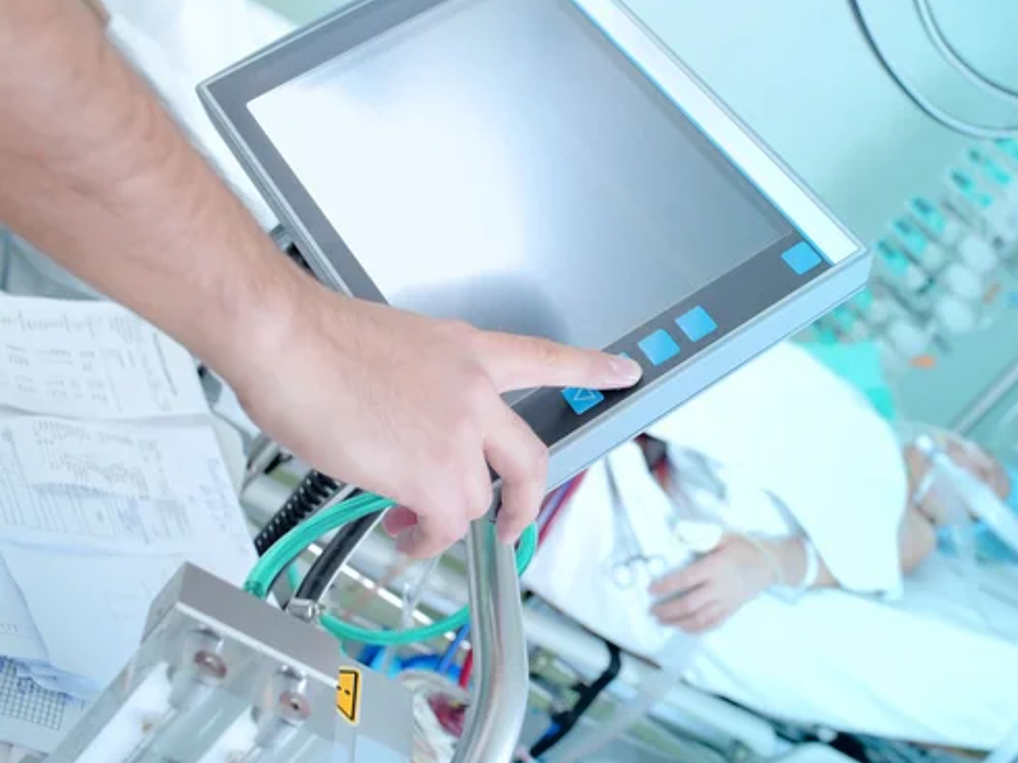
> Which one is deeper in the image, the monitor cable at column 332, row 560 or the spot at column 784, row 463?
the spot at column 784, row 463
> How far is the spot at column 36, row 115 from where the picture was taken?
78cm
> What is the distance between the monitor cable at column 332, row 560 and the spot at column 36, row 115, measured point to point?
38cm
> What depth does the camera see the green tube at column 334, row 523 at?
99cm
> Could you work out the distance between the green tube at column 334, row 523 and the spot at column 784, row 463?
52cm
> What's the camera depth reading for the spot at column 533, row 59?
108cm
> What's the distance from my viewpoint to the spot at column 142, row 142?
80cm
